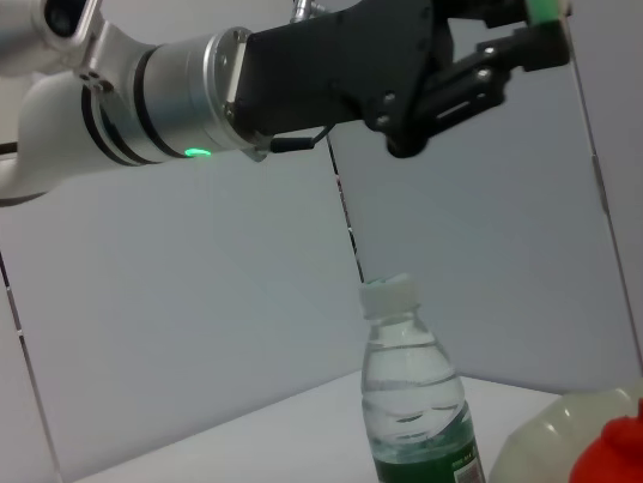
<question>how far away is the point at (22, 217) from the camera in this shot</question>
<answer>~30.5 inches</answer>
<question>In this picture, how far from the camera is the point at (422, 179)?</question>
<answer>~30.9 inches</answer>
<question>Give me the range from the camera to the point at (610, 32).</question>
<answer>~21.3 inches</answer>
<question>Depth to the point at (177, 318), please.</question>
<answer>~33.2 inches</answer>
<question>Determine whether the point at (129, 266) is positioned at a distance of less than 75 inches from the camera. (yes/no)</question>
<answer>yes</answer>
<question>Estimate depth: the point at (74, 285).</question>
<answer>~31.4 inches</answer>
